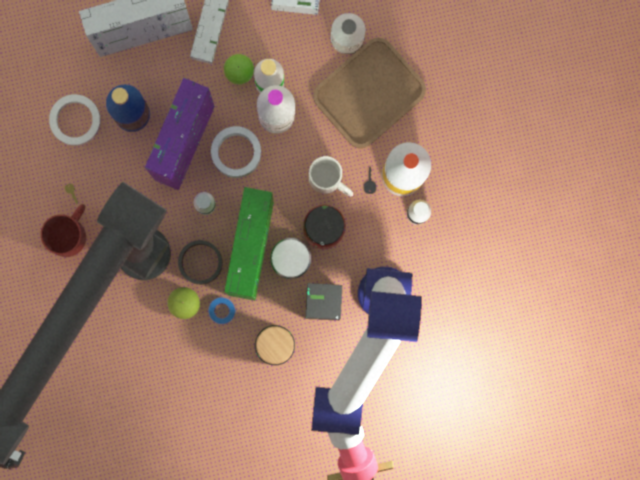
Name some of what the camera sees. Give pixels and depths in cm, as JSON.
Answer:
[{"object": "bottle", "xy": [204, 203], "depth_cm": 405.1}, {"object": "can", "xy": [290, 258], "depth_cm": 410.5}]

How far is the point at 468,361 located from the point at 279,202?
516 millimetres

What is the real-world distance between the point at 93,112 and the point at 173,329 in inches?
18.99

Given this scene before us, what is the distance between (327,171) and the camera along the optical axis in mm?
4147

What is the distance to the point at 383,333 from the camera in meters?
3.58

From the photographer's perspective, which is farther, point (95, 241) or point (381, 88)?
point (381, 88)

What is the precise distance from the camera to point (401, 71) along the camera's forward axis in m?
4.16

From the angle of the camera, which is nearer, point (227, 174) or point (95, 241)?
point (95, 241)

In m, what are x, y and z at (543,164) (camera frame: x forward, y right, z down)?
(4.158, 0.470, -0.159)

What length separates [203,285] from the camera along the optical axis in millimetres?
4134

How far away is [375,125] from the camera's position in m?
4.16

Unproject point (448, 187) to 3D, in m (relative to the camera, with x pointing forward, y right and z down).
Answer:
(4.153, 0.270, -0.110)

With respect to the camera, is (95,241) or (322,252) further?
(322,252)

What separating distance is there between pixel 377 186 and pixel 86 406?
29.96 inches

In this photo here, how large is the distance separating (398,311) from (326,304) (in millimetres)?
381

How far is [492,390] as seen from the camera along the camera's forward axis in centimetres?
413.0

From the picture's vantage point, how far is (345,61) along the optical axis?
13.610ft

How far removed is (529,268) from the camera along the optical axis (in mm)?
4146
